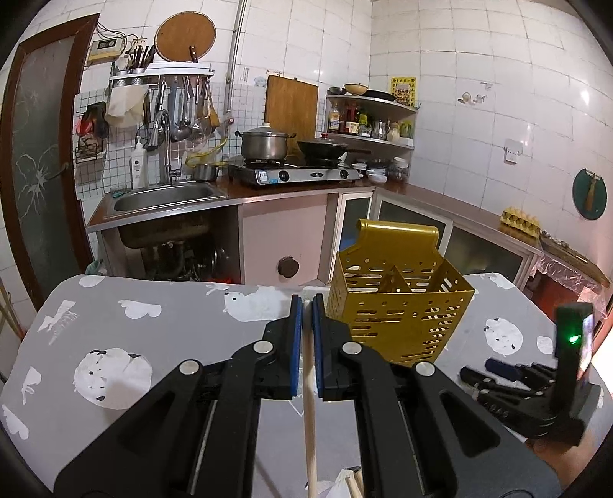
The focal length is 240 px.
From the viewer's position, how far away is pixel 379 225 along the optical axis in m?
0.255

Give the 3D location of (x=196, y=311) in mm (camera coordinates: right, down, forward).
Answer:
(-162, 99, 312)

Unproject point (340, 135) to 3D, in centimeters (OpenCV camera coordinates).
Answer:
(26.4, -83.1, 166.9)

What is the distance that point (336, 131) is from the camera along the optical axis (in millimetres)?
1704

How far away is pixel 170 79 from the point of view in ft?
2.863

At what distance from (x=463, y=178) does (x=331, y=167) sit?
1.025 m

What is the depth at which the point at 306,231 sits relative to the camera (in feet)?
4.255

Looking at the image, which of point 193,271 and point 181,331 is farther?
point 193,271

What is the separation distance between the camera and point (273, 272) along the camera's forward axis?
124.5 centimetres

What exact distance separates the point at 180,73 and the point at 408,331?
1403 mm

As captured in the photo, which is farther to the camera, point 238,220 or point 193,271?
point 193,271

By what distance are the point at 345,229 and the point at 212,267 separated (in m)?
0.813

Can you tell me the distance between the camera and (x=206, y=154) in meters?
1.204

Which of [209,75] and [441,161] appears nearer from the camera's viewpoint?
[209,75]

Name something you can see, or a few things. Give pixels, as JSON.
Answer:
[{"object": "wooden chopstick", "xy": [308, 414]}]

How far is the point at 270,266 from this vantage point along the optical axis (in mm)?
1211

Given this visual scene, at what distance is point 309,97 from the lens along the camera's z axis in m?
1.503

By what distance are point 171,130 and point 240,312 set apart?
1.116m
